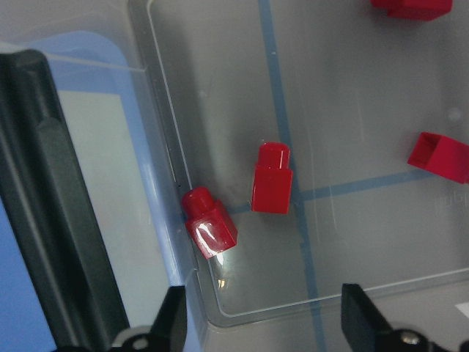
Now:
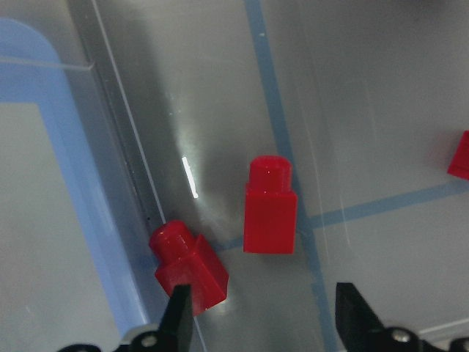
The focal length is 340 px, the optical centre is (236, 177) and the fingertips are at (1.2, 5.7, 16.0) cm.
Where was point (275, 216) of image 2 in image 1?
[276, 186]
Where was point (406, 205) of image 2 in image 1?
[376, 187]
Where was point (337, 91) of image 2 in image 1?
[329, 97]
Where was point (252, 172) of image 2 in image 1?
[260, 153]
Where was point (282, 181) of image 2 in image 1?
[282, 161]
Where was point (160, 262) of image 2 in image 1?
[188, 216]
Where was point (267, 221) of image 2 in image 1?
[269, 189]
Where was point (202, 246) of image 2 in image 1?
[219, 207]
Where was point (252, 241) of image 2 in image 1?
[257, 203]
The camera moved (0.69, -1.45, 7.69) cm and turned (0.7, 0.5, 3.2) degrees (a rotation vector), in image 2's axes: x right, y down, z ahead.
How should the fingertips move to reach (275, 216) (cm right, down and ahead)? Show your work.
Match in image 1: (276, 186)
Lens distortion: small
Corrected for the turn = (276, 186) rotated by (-0.7, -0.5, -3.2) degrees = (274, 188)
Shift in y = 188 - 216 = -28 px
Pixels from centre = 188 - 177 = 11 px
Depth = (focal length * move down - pixels from centre * move ahead) / shift = (340 * (-1.45) - 11 * 7.69) / (-28) = (-493 - 84.59) / (-28) = -577.59 / (-28) = 20.6 cm
Right of the camera = (x - centre x) * depth / focal length = (275 - 236) * 20.6 / 340 = 2.4 cm
Down from the camera = (y - centre y) * depth / focal length = (216 - 177) * 20.6 / 340 = 2.4 cm
From the fingertips = (right, down, depth) - fingertips = (2.4, 2.4, 20.6) - (1.2, 5.7, 16.0) = (1.2, -3.3, 4.6) cm
Would the fingertips close on that exact spot? no
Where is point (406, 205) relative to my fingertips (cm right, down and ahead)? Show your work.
Match in image 1: (376, 187)
Lens distortion: small
Corrected for the turn = (376, 187) rotated by (-0.7, -0.5, -3.2) degrees = (373, 183)
Shift in x = 373 - 406 = -33 px
Pixels from centre = 373 - 236 = 137 px
Depth = (focal length * move right - pixels from centre * move ahead) / shift = (340 * 0.69 - 137 * 7.69) / (-33) = (234.6 - 1053.53) / (-33) = -818.93 / (-33) = 24.8 cm
Right of the camera = (x - centre x) * depth / focal length = (406 - 236) * 24.8 / 340 = 12.4 cm
Down from the camera = (y - centre y) * depth / focal length = (205 - 177) * 24.8 / 340 = 2.0 cm
From the fingertips = (right, down, depth) - fingertips = (12.4, 2.0, 24.8) - (1.2, 5.7, 16.0) = (11.2, -3.7, 8.8) cm
Would the fingertips close on that exact spot? no
